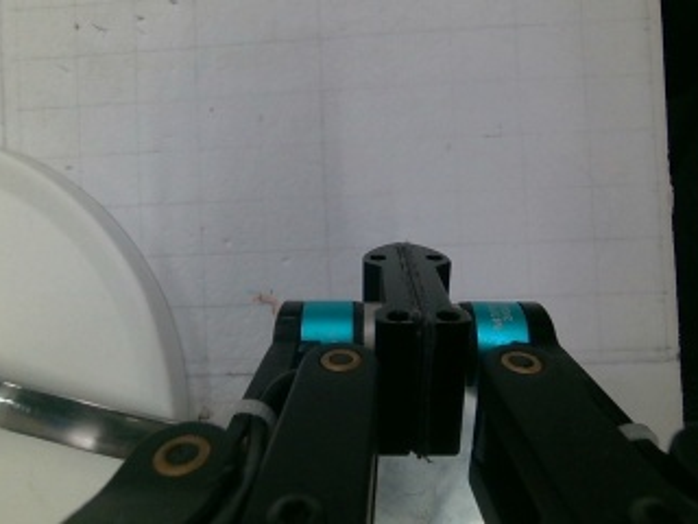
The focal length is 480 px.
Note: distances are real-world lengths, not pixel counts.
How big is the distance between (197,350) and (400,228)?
8.9cm

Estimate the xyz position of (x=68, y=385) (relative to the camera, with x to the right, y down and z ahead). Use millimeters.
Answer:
(-101, 45, 172)

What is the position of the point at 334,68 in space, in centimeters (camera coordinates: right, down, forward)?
(-0.5, -7.2, 17.7)

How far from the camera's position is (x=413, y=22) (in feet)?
0.573

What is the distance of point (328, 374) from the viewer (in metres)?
0.069

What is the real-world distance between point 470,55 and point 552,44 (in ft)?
0.099

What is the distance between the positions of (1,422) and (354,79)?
6.86 inches

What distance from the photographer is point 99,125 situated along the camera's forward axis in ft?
0.602

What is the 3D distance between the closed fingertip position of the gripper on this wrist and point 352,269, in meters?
0.063

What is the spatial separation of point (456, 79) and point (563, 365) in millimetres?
129

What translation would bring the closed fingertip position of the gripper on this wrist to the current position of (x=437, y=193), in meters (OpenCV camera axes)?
(0.021, -0.033, 0.060)

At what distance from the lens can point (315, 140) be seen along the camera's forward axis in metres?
0.177

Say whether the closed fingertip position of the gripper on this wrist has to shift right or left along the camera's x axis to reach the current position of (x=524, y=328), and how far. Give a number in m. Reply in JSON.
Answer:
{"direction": "right", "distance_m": 0.019}

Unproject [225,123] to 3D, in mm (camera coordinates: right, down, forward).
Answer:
(-47, -52, 180)

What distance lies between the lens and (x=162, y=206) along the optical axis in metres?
0.181

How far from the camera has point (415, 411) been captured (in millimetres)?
79

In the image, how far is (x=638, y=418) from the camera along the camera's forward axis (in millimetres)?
167

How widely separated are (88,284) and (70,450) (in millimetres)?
60

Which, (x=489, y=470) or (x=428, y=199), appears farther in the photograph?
(x=428, y=199)

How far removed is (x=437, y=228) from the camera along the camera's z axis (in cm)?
17.3

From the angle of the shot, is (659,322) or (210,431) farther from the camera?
(659,322)

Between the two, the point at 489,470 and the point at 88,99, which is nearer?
the point at 489,470

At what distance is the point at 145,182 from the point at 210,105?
0.038m

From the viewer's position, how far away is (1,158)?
6.98 inches

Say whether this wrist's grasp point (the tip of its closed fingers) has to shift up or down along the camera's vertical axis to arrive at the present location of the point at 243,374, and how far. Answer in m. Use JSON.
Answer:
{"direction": "down", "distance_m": 0.035}
